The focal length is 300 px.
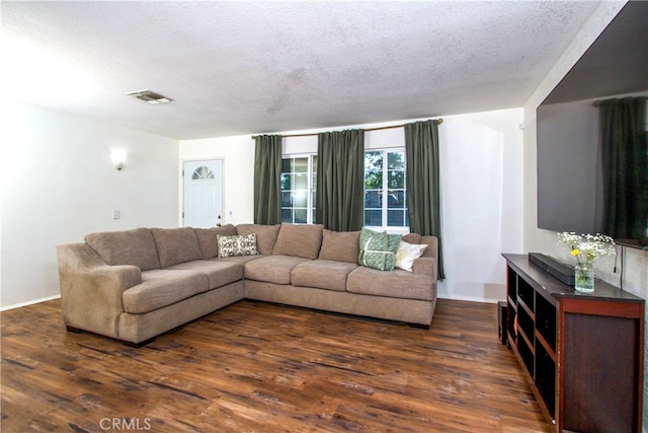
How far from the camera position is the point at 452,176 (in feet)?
13.0

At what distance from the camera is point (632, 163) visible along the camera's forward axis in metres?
1.40

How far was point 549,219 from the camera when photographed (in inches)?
96.1

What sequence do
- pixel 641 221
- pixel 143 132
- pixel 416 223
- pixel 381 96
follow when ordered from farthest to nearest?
pixel 143 132 → pixel 416 223 → pixel 381 96 → pixel 641 221

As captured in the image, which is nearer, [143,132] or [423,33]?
[423,33]

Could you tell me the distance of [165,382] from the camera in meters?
2.02

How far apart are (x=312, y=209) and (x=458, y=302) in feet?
8.24

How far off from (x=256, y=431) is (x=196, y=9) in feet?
8.10

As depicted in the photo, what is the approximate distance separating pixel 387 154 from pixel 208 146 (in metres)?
3.35

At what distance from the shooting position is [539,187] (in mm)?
2658

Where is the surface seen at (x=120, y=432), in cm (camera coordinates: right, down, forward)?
(-107, 114, 156)

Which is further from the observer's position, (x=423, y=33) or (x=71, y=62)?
(x=71, y=62)

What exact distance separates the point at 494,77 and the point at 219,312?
3.77m

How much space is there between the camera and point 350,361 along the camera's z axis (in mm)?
2324

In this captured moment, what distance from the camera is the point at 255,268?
12.3 ft

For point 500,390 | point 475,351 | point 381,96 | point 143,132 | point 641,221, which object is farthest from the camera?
point 143,132

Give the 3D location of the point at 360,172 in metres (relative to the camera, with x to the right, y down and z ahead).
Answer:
(0.54, -0.64, 4.31)

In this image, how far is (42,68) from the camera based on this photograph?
2.63 meters

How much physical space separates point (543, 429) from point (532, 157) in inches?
107

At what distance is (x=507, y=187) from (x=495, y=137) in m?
0.65

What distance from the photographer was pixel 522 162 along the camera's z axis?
3.65m

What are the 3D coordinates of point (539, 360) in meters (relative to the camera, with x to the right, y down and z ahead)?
(1.31, 0.88, 1.81)
